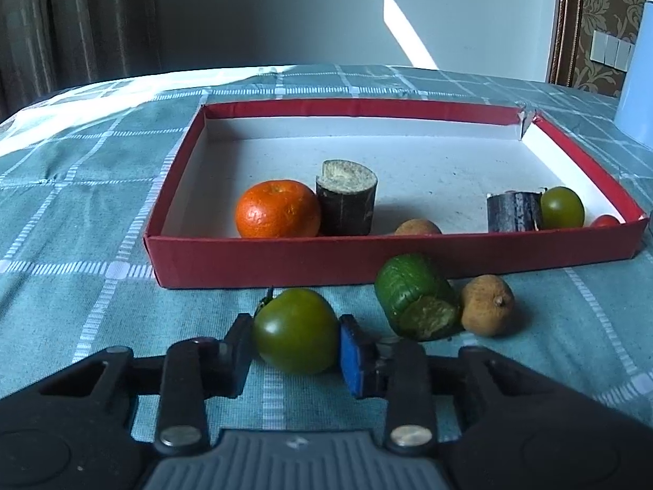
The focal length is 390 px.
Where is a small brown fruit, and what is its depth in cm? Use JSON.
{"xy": [488, 297], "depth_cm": 15.6}
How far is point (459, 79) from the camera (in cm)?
55.8
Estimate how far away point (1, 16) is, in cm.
55.2
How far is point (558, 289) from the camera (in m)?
0.186
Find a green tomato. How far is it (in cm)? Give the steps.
Location: (295, 328)
Opposite edges: (296, 288), (296, 373)
Apparent span = 373 - 288 = 85 px
True span ≈ 3.2 cm
Distance from the camera = focal length × true span / apparent span = 390 × 3.2 / 85 = 14.7 cm
